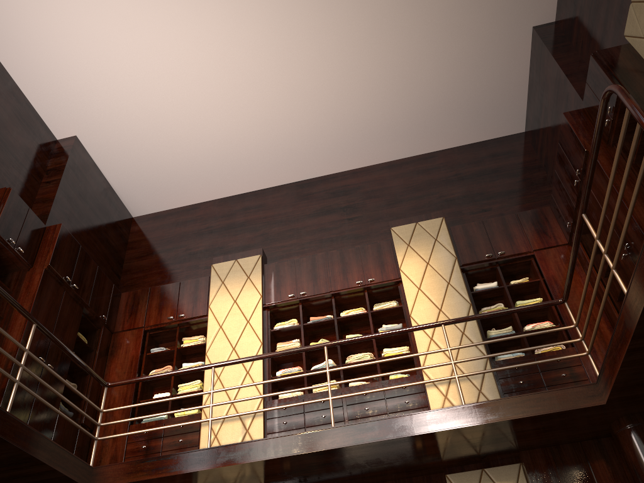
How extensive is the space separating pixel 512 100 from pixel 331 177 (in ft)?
8.11

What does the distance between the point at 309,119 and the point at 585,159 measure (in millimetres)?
3279

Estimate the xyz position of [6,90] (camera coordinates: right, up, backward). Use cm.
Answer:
(-339, 162, -599)

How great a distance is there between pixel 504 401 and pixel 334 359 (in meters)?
2.12

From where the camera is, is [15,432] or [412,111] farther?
[412,111]

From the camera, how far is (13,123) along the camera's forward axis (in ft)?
19.7

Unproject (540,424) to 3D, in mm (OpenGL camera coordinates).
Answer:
(1557, -1301, -3973)

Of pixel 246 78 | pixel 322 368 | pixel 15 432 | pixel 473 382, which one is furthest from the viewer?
pixel 246 78

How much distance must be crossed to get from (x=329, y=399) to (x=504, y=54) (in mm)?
4463

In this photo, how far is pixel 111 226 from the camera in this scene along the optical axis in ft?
23.5

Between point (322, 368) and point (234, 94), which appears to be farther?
point (234, 94)

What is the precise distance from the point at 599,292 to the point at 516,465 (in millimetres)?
1813

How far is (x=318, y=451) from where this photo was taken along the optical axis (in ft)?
13.2

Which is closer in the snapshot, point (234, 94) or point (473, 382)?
point (473, 382)

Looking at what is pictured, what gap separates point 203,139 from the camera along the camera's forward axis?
22.8 feet

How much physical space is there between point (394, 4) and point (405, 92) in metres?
1.12

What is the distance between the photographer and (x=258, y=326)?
5745 mm

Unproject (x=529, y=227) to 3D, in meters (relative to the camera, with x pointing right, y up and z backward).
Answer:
(2.18, 0.14, -5.86)

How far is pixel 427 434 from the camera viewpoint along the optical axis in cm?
394

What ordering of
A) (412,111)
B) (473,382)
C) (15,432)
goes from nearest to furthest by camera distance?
1. (15,432)
2. (473,382)
3. (412,111)

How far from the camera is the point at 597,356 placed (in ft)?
15.9

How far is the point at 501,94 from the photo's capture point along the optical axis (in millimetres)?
6817

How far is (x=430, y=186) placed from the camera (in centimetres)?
701
